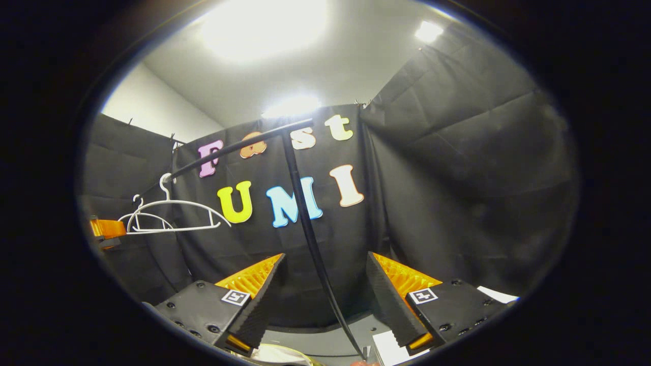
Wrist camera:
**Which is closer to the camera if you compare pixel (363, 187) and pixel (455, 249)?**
pixel (455, 249)

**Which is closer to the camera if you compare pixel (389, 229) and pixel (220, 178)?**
pixel (389, 229)

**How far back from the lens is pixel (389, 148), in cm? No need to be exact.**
99

